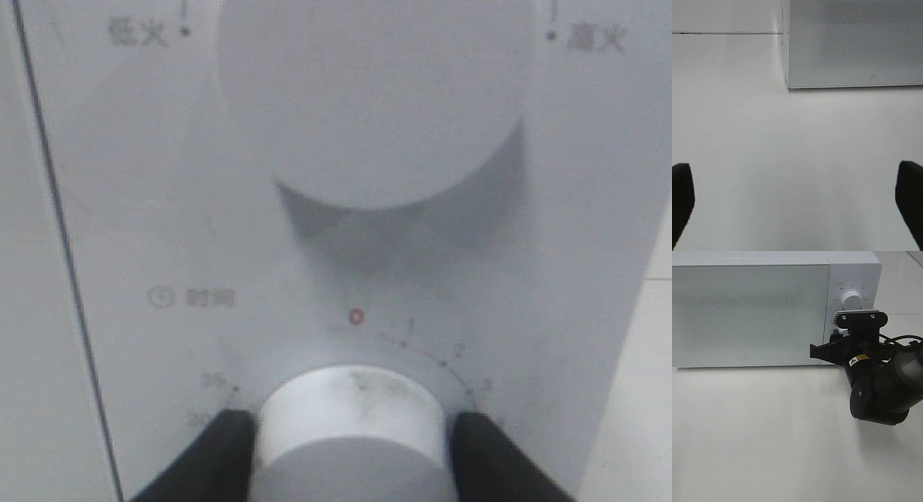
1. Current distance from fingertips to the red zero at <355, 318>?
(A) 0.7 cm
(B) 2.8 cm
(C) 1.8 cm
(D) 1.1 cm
(B)
